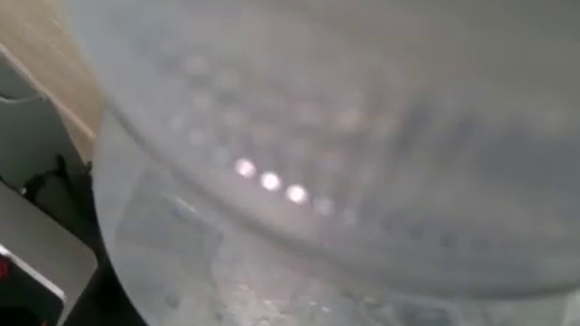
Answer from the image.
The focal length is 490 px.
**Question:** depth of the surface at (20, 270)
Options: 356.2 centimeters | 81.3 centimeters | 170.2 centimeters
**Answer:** 81.3 centimeters

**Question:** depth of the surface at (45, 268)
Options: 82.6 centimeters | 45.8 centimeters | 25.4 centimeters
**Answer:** 82.6 centimeters

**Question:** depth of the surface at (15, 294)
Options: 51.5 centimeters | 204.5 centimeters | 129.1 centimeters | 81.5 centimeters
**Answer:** 81.5 centimeters

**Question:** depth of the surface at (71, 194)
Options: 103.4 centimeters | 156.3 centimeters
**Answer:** 103.4 centimeters

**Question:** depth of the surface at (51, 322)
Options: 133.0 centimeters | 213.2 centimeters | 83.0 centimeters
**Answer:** 83.0 centimeters

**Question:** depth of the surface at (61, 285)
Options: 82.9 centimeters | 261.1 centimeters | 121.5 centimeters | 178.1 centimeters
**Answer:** 82.9 centimeters

